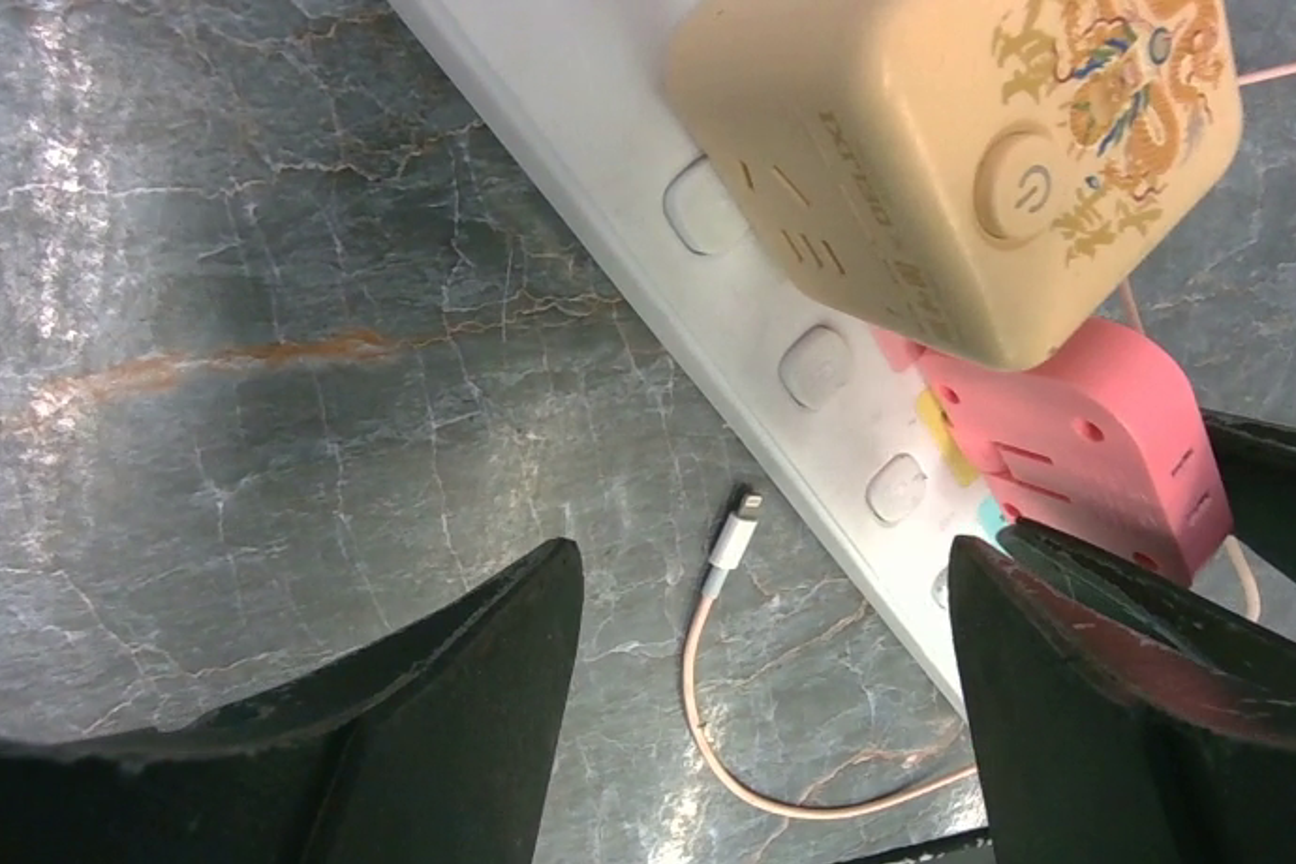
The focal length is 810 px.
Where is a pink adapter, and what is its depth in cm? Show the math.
Pixel: (1077, 431)
Opposite edges: (883, 350), (1219, 481)
Size in pixels = sqrt((1219 - 883)^2 + (481 - 350)^2) = 361 px
Physical size ≈ 7.1 cm
Distance = focal length * physical size / size in pixels = 810 * 7.1 / 361 = 15.9 cm
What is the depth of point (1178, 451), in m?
0.146
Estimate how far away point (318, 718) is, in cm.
7.2
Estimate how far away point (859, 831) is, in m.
0.295
